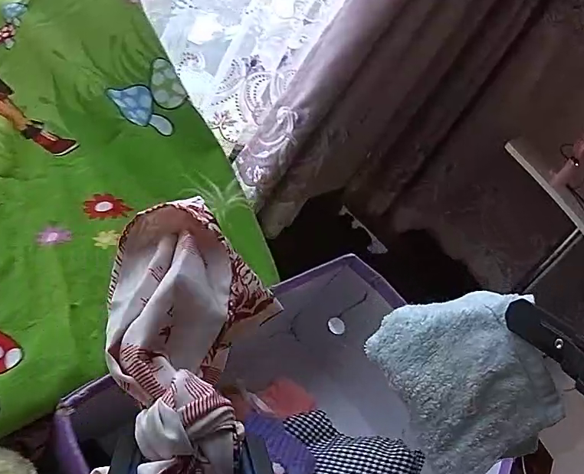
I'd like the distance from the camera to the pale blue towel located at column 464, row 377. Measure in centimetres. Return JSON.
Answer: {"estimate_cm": 23.9}
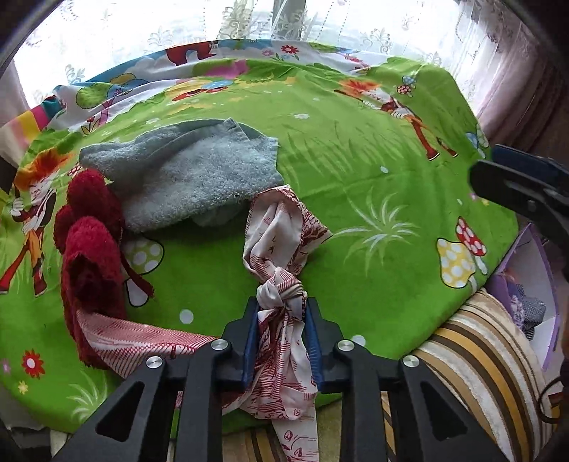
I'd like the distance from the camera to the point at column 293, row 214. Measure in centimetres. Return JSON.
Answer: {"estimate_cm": 12.9}
